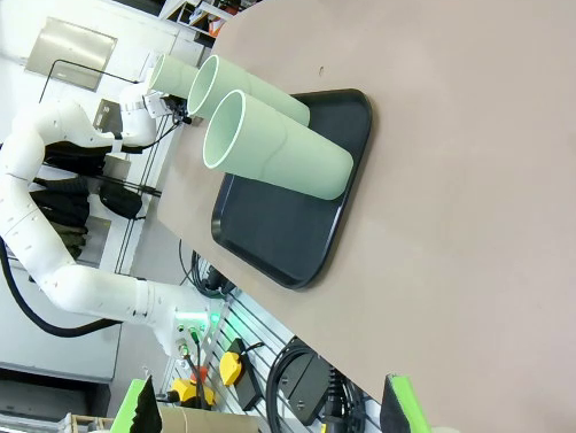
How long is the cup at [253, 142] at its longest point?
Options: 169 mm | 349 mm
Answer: 169 mm
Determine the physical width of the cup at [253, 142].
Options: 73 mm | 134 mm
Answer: 73 mm
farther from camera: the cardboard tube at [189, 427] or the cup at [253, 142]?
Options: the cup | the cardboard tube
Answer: the cardboard tube
